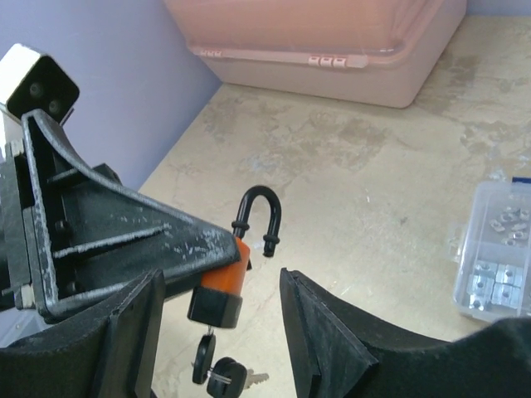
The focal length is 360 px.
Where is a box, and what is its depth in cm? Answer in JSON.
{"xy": [348, 50], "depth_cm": 44.2}
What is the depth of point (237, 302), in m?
0.169
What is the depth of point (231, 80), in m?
0.716
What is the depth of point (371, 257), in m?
0.425
